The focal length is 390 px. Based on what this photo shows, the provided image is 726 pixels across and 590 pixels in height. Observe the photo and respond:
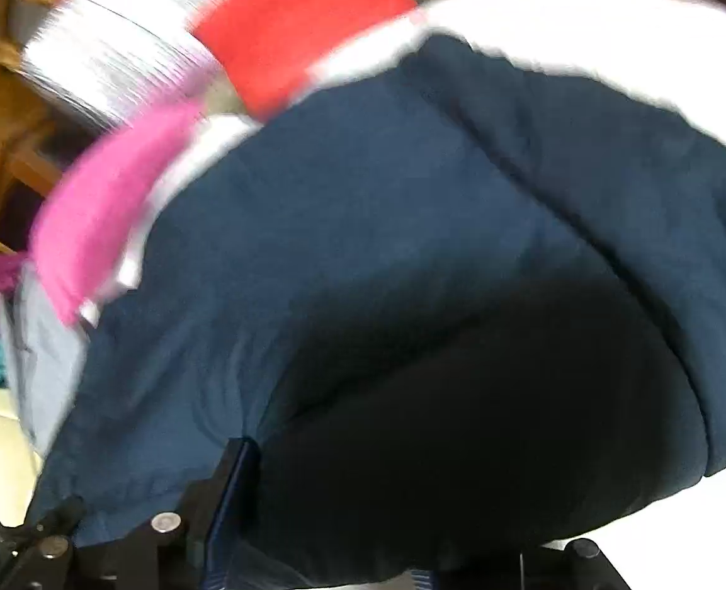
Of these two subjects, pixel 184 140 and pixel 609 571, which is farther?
pixel 184 140

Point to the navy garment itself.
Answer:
(435, 221)

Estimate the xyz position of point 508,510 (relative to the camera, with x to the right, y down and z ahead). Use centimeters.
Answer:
(3.3, 4.5, 7.1)

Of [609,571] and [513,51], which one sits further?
[513,51]

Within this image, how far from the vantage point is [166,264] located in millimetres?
232

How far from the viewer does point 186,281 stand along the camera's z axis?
0.699 feet

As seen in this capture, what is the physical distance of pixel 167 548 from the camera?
60mm

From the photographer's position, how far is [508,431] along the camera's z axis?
0.080m

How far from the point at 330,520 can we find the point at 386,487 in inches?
0.69

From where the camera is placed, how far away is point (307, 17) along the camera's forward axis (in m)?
0.597

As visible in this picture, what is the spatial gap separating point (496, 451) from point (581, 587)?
38 mm

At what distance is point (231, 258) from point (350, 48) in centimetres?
55.5

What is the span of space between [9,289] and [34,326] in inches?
7.87

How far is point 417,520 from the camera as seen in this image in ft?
0.253

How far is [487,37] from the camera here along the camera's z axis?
1.075 ft

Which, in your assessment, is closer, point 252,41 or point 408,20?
point 408,20

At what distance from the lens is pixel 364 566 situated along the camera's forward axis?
0.262 feet

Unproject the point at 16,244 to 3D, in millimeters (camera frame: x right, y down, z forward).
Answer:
(-997, -195, 797)
